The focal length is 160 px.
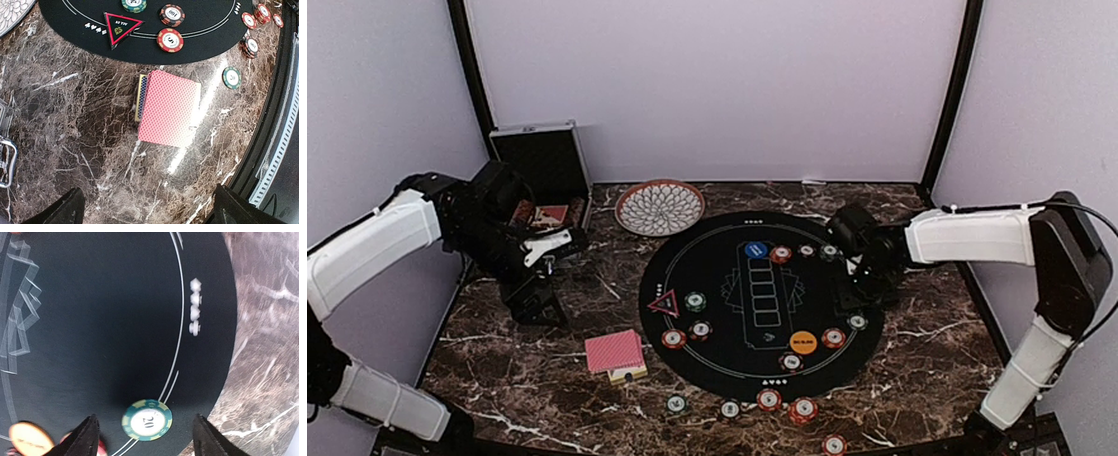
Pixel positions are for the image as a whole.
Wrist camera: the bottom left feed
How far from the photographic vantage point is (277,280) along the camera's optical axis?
0.412 ft

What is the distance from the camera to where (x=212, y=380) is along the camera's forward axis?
0.406 ft

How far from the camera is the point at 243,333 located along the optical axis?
12.5 cm

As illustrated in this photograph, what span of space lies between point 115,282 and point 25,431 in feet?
0.505

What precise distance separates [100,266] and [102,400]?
99 mm

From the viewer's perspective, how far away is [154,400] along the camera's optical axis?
0.383 ft

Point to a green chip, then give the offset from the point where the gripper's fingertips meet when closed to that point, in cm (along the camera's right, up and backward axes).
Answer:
(147, 420), offset (0.2, -0.8, -2.3)

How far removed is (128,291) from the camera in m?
0.108

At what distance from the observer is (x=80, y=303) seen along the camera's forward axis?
4.11 inches

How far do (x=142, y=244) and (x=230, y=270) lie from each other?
7.8 centimetres

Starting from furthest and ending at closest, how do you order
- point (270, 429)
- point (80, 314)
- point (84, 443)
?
1. point (270, 429)
2. point (80, 314)
3. point (84, 443)

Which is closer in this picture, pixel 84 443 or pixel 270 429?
pixel 84 443

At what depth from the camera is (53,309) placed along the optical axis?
0.102 m

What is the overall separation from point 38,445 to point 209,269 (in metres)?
0.219

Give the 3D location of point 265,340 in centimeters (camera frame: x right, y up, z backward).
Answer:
(12.2, 0.4, -13.0)

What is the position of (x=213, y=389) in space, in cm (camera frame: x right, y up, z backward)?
(5.9, -3.9, -12.5)

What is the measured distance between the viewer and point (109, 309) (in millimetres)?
108

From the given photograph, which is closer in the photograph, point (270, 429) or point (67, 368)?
point (67, 368)
